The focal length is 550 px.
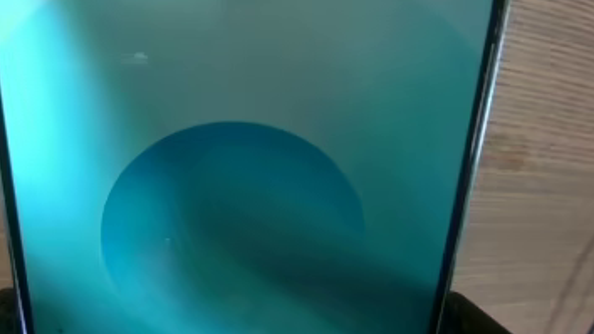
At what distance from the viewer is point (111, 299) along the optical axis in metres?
0.083

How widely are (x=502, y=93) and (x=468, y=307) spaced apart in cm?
14.2

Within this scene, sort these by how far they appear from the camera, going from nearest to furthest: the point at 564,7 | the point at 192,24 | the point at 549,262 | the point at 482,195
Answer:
1. the point at 192,24
2. the point at 564,7
3. the point at 482,195
4. the point at 549,262

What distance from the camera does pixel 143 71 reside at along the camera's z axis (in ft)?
0.231

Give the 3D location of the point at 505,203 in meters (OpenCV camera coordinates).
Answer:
(0.090, 0.016, 0.252)

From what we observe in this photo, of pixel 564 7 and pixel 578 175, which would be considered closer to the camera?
pixel 564 7

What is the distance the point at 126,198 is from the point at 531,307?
283mm

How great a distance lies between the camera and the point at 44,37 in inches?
2.65

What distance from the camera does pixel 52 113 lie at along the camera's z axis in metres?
0.070

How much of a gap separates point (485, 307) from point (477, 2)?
24.1 centimetres

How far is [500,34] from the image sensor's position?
0.250 ft

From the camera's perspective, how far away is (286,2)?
6.9 cm

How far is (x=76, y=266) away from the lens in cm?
8.0

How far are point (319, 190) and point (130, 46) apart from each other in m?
0.034

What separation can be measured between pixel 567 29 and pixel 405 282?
16.8cm

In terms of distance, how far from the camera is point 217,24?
0.228 feet

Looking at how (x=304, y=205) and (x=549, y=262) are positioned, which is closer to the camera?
(x=304, y=205)

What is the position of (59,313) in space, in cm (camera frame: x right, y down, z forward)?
(-3.7, 2.3, 8.3)

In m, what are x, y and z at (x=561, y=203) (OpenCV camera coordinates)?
(0.123, 0.017, 0.274)

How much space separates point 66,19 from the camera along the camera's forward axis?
6.7 cm

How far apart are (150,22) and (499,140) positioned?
0.617 feet

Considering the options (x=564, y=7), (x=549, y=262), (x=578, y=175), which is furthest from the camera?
(x=549, y=262)

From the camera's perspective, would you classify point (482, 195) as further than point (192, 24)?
Yes
